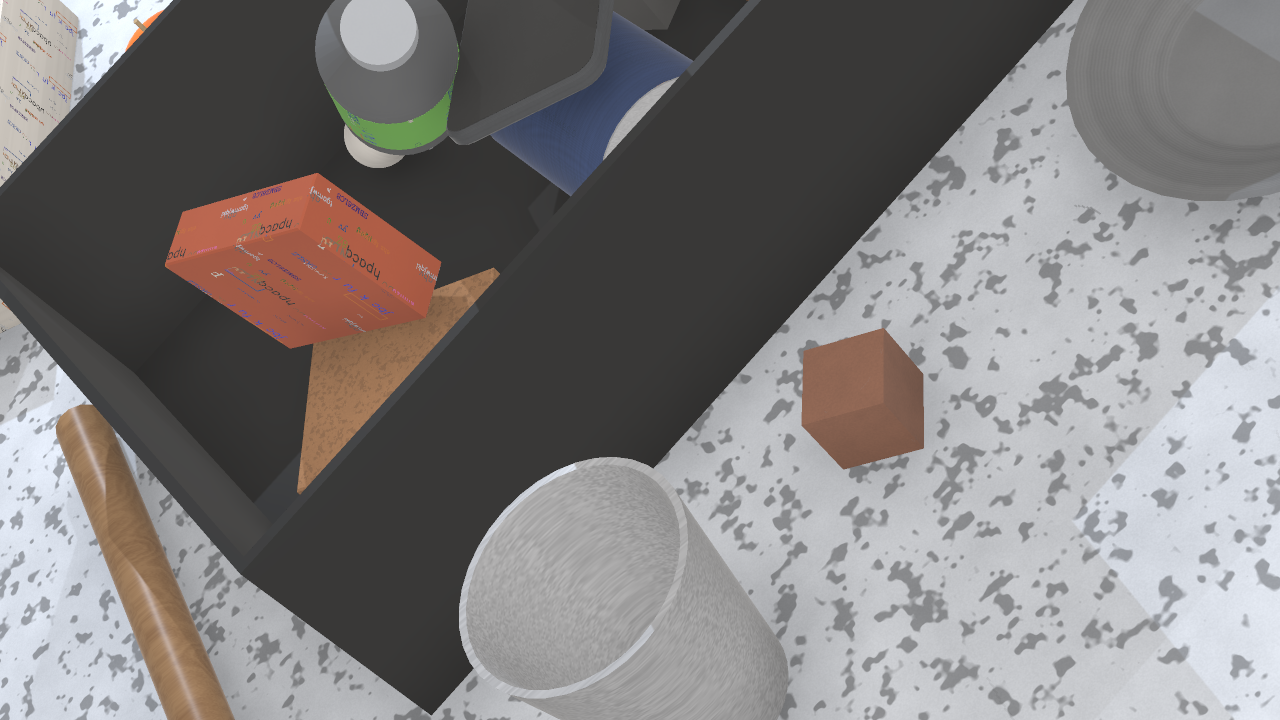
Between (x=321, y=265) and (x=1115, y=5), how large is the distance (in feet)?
1.082

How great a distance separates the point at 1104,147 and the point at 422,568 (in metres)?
0.297

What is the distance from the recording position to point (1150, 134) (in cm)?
95.5

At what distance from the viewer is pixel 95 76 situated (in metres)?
1.380

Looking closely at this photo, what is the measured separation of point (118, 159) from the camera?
116.4 cm

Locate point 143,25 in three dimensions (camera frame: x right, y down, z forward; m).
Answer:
(-0.242, -0.163, 1.262)

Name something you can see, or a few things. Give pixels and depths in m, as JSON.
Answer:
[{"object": "cup", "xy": [603, 593], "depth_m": 0.935}, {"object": "box", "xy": [304, 262], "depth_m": 1.045}]

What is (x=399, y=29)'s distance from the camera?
101.5 cm

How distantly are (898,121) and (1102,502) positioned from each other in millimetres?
189

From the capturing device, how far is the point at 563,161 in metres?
1.044

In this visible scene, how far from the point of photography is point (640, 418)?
3.274 feet

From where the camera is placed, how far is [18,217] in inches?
45.24

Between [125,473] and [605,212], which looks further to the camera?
[125,473]

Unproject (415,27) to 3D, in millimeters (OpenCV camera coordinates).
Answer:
(-88, -130, 1015)

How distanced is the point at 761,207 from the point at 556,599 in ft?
0.568

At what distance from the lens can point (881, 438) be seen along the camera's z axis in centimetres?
94.3

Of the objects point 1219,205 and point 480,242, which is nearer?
point 1219,205

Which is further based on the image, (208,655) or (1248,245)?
(208,655)
